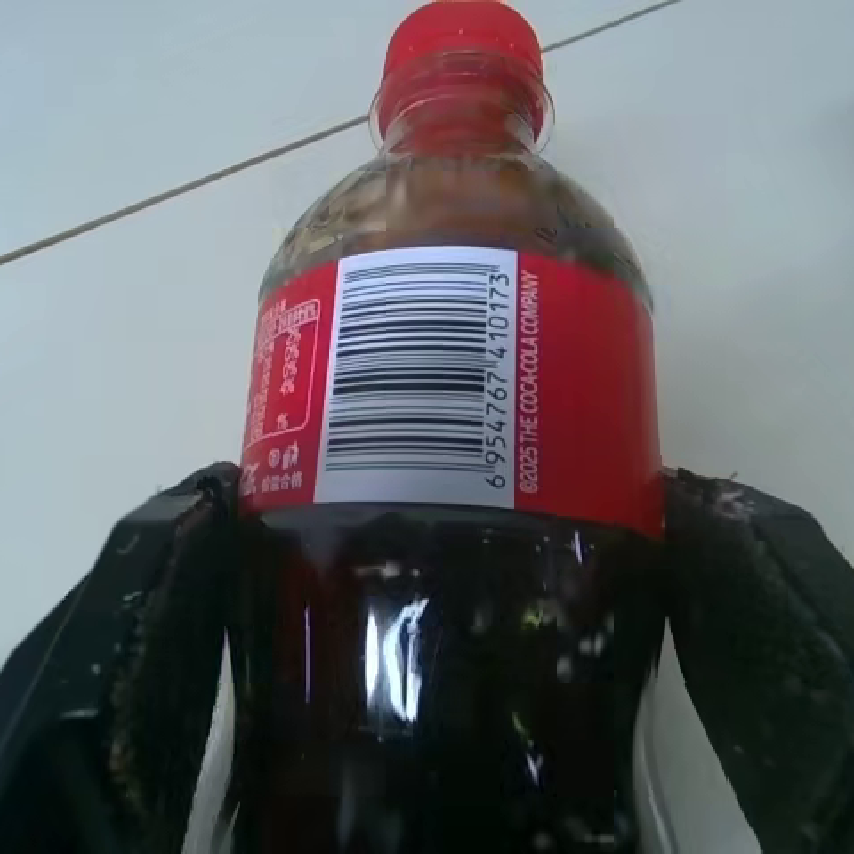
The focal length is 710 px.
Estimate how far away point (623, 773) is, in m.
0.073
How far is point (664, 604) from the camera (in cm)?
8.7
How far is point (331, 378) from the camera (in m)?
0.081
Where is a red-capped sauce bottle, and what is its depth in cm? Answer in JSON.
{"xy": [447, 636], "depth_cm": 7.1}
